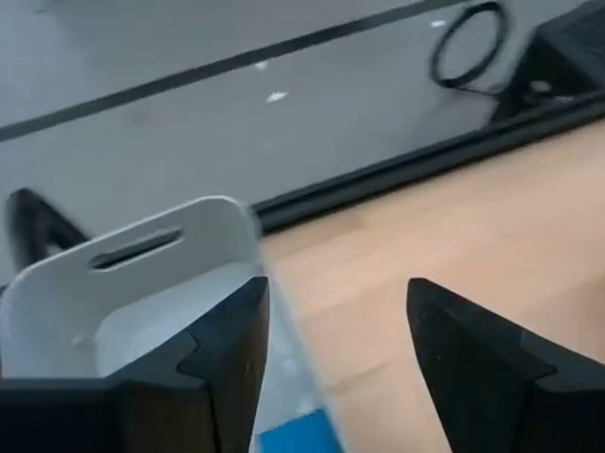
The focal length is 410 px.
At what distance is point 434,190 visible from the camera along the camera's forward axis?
12.49 inches

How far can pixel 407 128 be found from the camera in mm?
1386

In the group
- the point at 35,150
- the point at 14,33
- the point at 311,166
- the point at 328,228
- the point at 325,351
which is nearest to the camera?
the point at 325,351

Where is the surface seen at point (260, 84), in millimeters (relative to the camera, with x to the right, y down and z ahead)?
(-158, -528, 1524)

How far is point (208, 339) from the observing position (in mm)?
71

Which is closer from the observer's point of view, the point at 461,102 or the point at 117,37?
the point at 461,102

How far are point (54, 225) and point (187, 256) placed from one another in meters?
0.119

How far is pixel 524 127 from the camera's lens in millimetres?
320

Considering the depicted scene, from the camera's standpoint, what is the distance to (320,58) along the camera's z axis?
61.51 inches

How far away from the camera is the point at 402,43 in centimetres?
157.0

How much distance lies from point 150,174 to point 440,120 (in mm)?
999

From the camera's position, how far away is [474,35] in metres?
1.502

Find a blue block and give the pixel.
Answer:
[293,436]

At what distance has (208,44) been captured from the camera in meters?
1.644

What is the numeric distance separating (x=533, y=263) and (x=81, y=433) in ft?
1.020

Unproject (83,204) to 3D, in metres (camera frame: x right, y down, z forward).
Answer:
(-0.722, -0.073, 1.334)

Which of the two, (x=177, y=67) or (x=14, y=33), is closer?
(x=177, y=67)

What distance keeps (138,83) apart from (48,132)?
375 mm
